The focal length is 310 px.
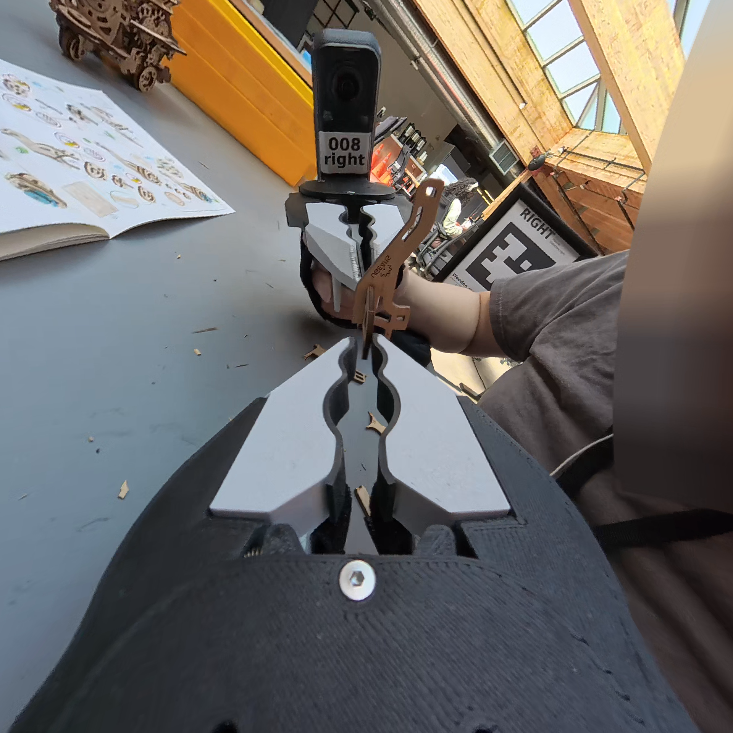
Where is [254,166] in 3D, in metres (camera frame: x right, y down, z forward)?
(-0.156, -0.279, 0.429)

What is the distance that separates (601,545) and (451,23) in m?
7.50

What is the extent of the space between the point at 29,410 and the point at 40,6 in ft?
1.46

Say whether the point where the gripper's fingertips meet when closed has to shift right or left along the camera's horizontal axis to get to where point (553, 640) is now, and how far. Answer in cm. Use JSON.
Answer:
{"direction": "right", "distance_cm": 2.7}

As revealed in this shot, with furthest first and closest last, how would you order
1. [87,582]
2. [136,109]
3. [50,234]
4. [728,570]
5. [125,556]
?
1. [136,109]
2. [728,570]
3. [50,234]
4. [87,582]
5. [125,556]

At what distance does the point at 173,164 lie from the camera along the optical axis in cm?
28.6

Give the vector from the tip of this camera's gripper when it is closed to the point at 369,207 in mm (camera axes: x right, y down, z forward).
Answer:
(3, -93, 55)

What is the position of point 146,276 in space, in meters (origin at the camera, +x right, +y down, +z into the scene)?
(-0.134, -0.055, 0.188)

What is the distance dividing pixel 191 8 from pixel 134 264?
39.0cm

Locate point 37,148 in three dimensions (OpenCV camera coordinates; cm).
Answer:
(-19.3, -12.8, 18.1)

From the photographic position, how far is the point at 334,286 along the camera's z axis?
189mm

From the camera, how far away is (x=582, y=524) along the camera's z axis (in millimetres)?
62

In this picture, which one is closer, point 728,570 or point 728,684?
point 728,684

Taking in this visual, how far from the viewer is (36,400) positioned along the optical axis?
0.12 m

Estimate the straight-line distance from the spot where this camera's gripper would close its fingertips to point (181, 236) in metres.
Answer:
0.18

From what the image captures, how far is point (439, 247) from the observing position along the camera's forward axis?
2.95 m

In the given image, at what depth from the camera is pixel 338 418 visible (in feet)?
0.35

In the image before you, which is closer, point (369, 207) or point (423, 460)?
point (423, 460)

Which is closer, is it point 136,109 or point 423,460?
point 423,460

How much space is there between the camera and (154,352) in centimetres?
16.2

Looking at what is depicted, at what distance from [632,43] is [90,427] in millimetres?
5096

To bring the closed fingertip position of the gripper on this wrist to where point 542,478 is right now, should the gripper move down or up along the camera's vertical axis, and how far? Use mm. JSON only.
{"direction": "down", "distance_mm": 40}

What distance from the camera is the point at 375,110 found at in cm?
21.8

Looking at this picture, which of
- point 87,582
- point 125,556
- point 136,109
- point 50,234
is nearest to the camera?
point 125,556

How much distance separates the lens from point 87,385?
132mm

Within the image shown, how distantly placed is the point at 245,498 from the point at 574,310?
38.2cm
